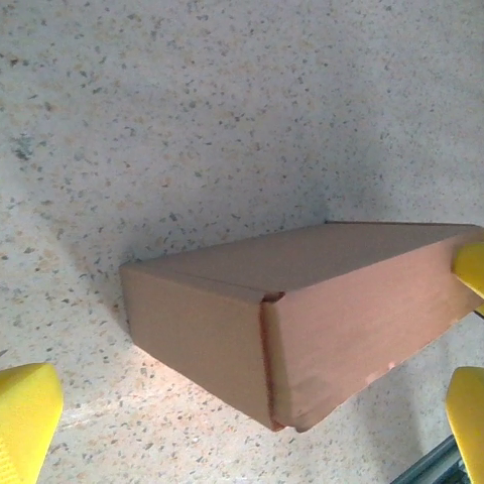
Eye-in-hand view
What move in the plane at right angles to the fingers makes the tool tip face the cardboard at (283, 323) head-on? Roughly is fine.
Move 9 mm right and 3 mm up to align with the cardboard.
How far does the hand need to go straight ahead to be even with the cardboard? Roughly is fine.
Approx. 20 mm.
